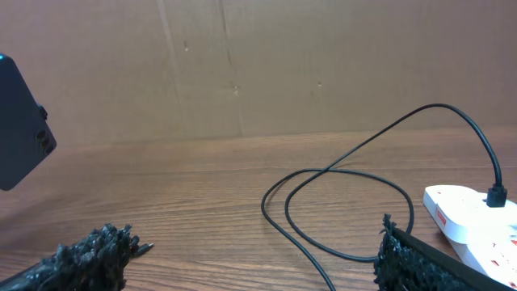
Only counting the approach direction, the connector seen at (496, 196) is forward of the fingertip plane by 14.4 cm.
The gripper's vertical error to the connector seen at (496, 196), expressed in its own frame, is 8.4 cm down.
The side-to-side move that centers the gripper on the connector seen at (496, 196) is 23.8 cm to the right.
